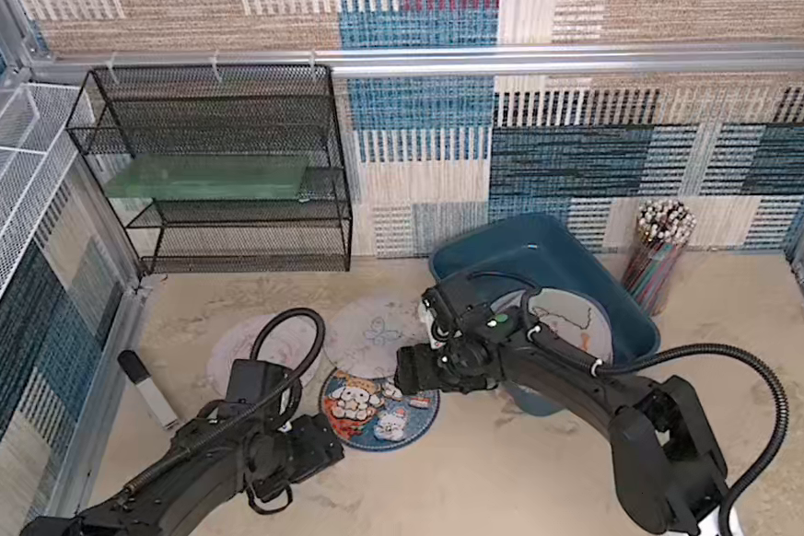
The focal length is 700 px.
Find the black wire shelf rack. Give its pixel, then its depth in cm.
(214, 173), 102.7 cm
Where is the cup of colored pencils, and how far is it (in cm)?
(665, 225), 102.7 cm
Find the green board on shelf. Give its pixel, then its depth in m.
(150, 178), 1.002 m
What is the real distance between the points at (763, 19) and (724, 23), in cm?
5.2
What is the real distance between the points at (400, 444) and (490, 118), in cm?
50.8
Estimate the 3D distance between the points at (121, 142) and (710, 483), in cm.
91.8
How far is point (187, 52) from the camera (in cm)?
94.8
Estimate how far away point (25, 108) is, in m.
0.920
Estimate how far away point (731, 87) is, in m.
1.026
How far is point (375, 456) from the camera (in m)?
0.984
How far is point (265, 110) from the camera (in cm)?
104.4
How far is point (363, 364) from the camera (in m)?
1.094
